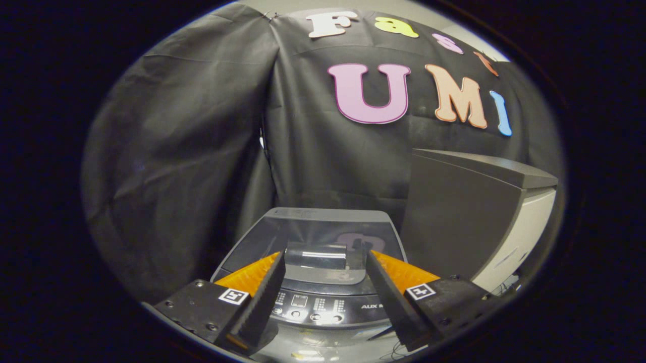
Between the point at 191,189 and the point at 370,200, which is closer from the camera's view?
the point at 191,189

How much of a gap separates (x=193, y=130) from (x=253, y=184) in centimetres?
26.5

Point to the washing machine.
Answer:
(323, 303)

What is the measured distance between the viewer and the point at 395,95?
36.5cm

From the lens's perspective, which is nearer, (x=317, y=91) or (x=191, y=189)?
(x=191, y=189)

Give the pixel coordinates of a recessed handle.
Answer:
[323, 259]

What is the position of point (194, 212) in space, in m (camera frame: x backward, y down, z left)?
(-0.293, 0.066, 0.314)

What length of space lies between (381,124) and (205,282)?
1.589 ft

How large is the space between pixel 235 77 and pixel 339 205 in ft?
1.784

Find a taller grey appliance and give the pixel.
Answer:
(469,217)

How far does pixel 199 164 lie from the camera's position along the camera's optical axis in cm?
29.3

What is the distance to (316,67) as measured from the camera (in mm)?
357

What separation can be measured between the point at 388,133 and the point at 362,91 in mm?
156

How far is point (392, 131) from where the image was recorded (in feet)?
1.327

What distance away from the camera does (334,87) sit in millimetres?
381

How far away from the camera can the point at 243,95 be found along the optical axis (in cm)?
35.7

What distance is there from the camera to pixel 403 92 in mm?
357

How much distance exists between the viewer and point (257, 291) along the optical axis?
0.246ft

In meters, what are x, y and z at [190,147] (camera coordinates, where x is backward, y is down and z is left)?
(-0.260, -0.102, 0.304)
